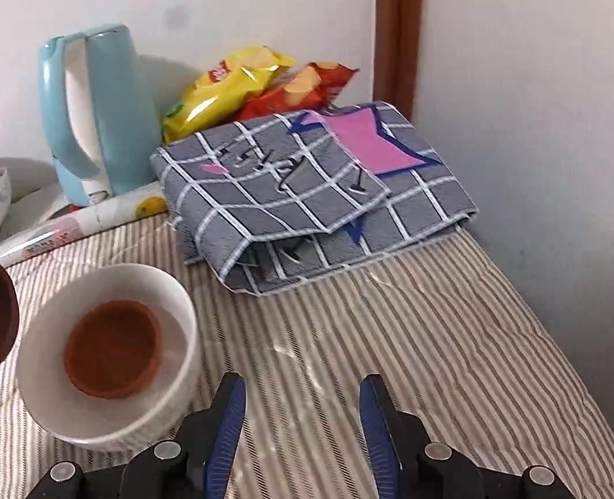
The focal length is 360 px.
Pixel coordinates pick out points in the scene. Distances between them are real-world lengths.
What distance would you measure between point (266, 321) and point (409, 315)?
0.107 meters

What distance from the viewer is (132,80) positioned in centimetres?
32.8

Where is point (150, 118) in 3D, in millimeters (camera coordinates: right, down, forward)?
(-179, -156, 367)

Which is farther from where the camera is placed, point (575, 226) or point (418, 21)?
point (418, 21)

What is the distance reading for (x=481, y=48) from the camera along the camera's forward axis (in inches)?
14.26

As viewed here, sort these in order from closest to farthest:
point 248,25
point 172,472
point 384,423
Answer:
1. point 172,472
2. point 384,423
3. point 248,25

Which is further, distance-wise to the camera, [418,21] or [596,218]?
[418,21]

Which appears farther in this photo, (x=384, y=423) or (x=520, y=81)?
(x=520, y=81)

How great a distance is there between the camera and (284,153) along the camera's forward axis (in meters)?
0.330

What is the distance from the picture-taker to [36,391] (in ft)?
0.499

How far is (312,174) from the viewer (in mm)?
326

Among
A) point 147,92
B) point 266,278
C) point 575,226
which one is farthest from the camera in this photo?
point 147,92

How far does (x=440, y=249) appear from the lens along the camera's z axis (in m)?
0.315

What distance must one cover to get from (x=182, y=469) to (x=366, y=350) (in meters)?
0.187

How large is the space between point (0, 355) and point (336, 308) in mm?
230

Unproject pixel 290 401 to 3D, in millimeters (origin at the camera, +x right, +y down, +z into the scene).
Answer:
(-10, 95, 208)

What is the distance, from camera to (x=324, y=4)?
452 mm

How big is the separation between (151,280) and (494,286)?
272 mm

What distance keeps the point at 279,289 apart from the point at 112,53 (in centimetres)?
30.3

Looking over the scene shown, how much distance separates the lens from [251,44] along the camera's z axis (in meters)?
0.461

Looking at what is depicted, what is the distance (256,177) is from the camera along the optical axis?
12.40 inches

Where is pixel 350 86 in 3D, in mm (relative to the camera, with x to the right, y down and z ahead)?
(72, -279, 559)
